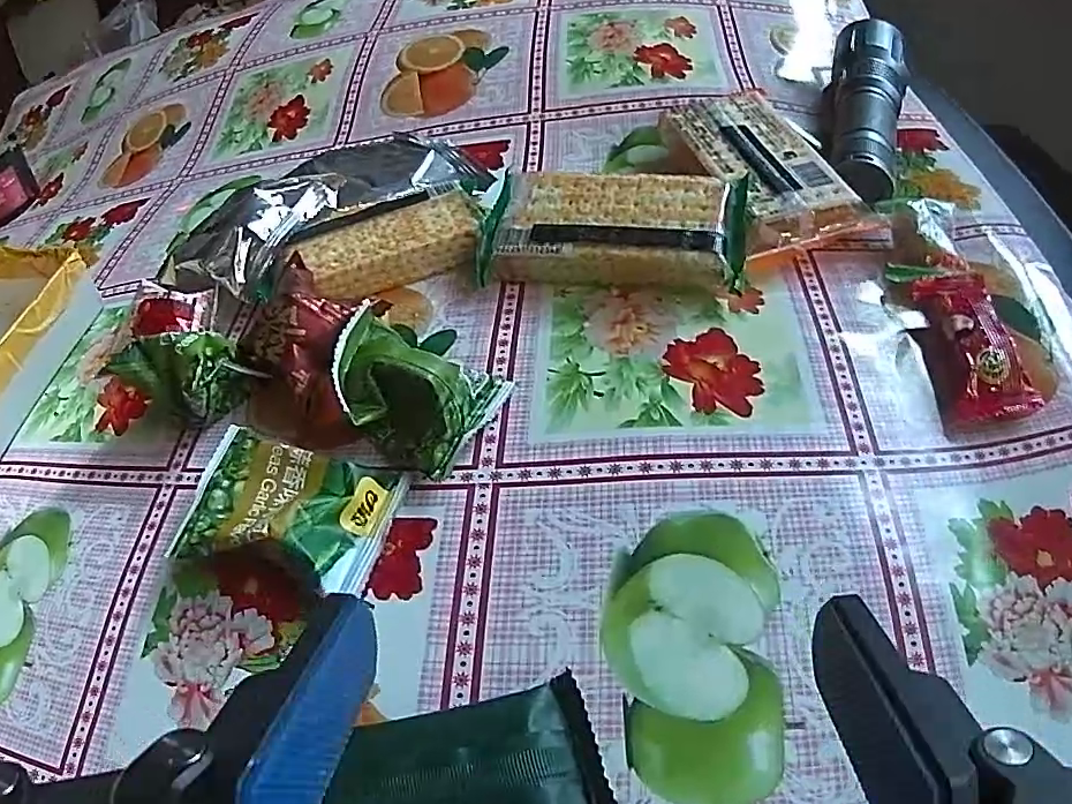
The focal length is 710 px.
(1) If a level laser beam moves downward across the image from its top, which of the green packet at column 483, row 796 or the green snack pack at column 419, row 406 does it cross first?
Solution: the green snack pack
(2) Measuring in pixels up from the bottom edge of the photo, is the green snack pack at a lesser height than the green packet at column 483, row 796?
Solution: no
